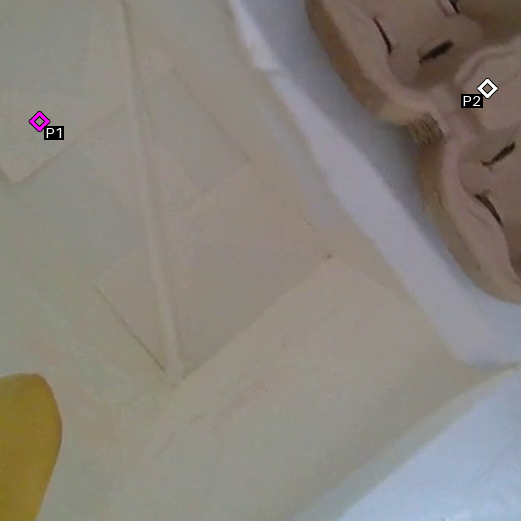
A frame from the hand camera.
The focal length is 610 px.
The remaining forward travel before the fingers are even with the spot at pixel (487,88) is 20.1 centimetres.
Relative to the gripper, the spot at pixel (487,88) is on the right.
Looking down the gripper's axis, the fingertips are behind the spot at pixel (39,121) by 23.2 centimetres.
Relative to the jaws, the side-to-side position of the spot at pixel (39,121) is 16.8 centimetres to the left.
